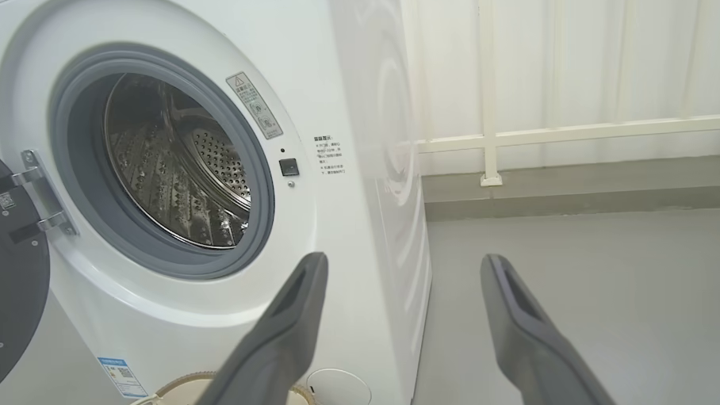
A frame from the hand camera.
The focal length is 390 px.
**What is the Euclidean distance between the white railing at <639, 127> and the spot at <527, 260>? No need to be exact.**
Straight line: 59 centimeters.

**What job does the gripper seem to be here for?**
It seems to be doing laundry, probably loading or unloading the machine.

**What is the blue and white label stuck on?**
The washing machine's front

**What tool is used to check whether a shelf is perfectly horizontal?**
A spirit level

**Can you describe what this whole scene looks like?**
A white front-loading washing machine stands with its round door open, showing a shiny metal drum. To its right are a plain grey floor and a white railing along a low ledge. Two grey gripper fingers reach in from the bottom of the view.

